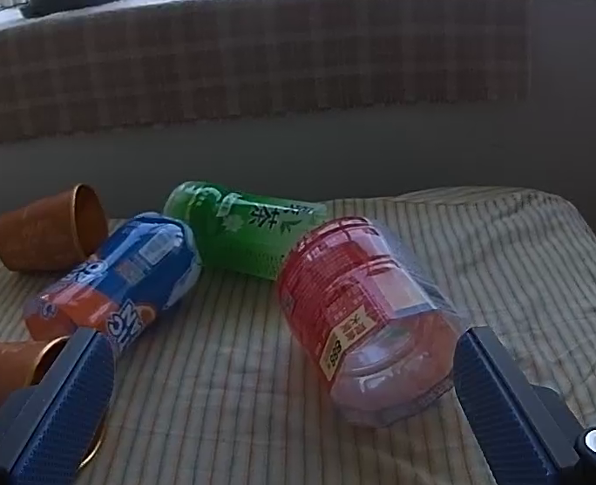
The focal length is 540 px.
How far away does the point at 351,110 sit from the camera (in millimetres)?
559

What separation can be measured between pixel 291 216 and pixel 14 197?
407 mm

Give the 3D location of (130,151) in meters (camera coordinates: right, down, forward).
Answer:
(-0.186, -0.099, 0.569)

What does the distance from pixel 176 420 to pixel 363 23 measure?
0.419m

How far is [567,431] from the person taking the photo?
0.079 metres

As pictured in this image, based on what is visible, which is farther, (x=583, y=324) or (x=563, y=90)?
(x=563, y=90)

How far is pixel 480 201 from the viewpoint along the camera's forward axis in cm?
46.3

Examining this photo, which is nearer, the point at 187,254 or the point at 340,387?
the point at 340,387

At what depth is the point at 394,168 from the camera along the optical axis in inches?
23.41

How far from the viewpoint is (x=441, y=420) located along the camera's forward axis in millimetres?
271

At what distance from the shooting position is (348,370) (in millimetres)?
243

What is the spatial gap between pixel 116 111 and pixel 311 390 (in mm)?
389

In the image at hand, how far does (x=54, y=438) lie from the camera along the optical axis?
3.22 inches

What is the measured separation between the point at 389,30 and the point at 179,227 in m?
0.313

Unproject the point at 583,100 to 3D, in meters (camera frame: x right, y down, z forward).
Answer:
(0.345, -0.163, 0.566)

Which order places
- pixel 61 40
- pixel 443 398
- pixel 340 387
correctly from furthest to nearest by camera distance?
pixel 61 40 → pixel 443 398 → pixel 340 387

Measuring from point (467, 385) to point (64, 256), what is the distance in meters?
0.355

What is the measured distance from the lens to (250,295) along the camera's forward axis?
1.262 feet

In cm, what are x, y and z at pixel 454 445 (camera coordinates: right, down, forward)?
(8.0, 10.5, 25.5)

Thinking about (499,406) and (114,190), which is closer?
(499,406)

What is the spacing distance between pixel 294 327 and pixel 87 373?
19.5 cm

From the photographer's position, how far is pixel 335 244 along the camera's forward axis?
0.941ft

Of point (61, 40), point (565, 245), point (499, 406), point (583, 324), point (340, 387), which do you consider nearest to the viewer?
point (499, 406)
